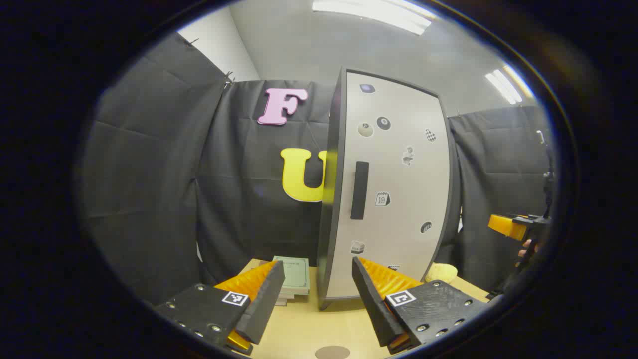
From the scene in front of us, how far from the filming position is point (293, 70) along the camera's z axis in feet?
6.870

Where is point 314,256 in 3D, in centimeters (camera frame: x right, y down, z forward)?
(-2.0, 49.3, 84.4)

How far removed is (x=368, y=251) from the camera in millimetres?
365

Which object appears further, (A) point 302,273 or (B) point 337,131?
(A) point 302,273

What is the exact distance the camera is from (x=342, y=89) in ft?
1.223

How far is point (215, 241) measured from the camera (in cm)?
76.4

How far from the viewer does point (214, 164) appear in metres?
0.799

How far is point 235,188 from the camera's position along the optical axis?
2.698 ft

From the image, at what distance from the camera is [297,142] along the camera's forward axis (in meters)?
0.895

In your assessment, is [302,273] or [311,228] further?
[311,228]

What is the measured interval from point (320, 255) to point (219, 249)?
692 millimetres

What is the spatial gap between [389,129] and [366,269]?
37.3 centimetres

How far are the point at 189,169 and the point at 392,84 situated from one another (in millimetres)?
1041

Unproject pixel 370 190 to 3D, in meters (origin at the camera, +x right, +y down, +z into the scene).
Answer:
(0.123, 0.022, 0.360)

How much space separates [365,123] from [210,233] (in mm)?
1012

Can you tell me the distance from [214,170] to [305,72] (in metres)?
2.510

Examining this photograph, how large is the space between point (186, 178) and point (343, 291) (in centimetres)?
94.2

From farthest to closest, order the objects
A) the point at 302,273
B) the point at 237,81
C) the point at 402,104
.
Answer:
the point at 237,81 > the point at 302,273 > the point at 402,104

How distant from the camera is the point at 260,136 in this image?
875 mm

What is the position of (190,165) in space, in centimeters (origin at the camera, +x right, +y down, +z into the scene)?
(-72.6, -10.5, 68.2)

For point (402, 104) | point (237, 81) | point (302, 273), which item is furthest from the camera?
point (237, 81)

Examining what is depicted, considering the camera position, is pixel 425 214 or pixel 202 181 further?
pixel 202 181

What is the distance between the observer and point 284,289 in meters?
0.461
